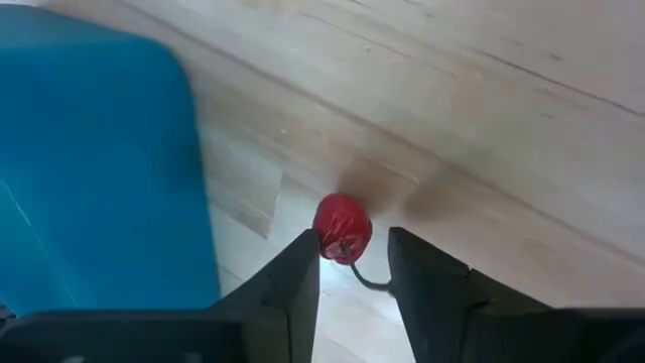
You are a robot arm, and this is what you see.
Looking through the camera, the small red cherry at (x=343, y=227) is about 10.9 cm away.
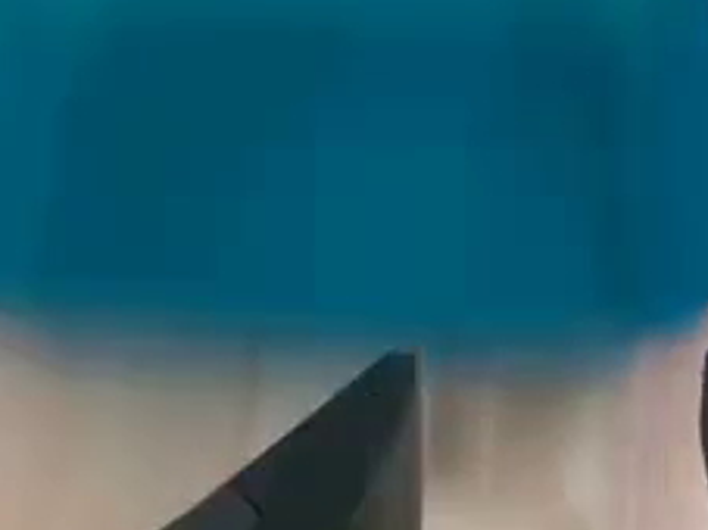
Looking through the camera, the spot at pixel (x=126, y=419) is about 25.9 cm away.
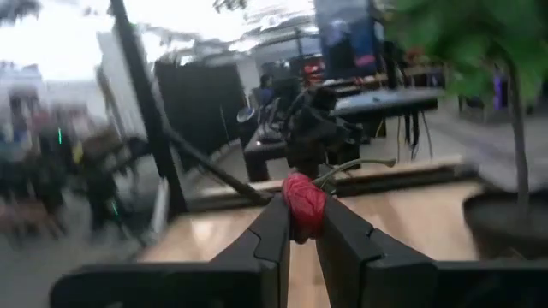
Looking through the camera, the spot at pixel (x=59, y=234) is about 222.6 cm away.
